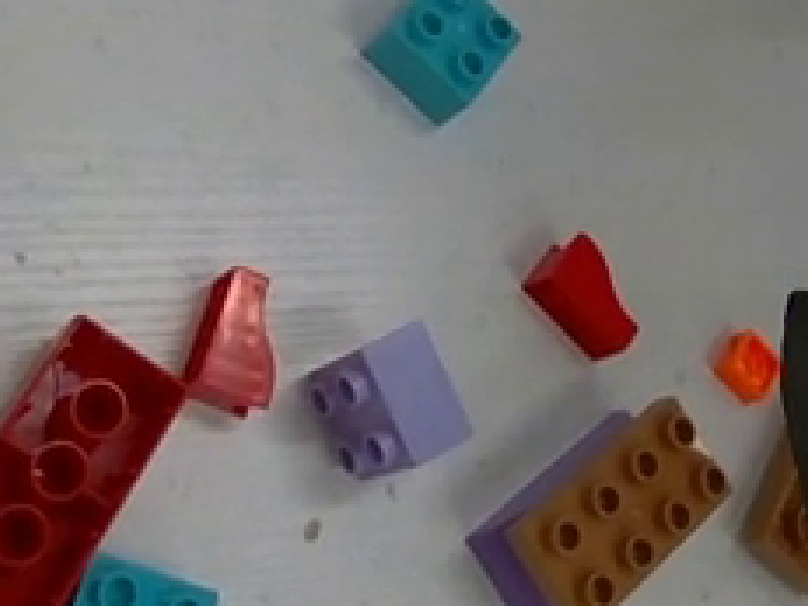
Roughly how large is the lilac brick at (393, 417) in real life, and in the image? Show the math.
Real size ≈ 3.0 cm
Edge pixels: (360, 351), (417, 464)
Size in pixels = √((417 - 360)² + (464 - 351)²) = 127 px
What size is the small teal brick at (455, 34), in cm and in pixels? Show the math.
Real size ≈ 3.6 cm
Edge pixels: (403, 90), (487, 1)
Size in pixels = √((487 - 403)² + (90 - 1)²) = 122 px
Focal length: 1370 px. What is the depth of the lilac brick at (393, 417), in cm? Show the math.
Distance = focal length × real size / size in pixels = 1370 × 3.0 / 127 = 32.4 cm
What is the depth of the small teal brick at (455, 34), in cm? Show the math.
Distance = focal length × real size / size in pixels = 1370 × 3.6 / 122 = 40.4 cm
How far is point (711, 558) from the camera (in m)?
0.40
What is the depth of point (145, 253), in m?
0.35
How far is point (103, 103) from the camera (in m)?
0.35
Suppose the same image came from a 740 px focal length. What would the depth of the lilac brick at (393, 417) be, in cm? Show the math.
Distance = focal length × real size / size in pixels = 740 × 3.0 / 127 = 17.5 cm
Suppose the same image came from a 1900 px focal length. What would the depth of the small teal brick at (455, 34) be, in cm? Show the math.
Distance = focal length × real size / size in pixels = 1900 × 3.6 / 122 = 56.1 cm
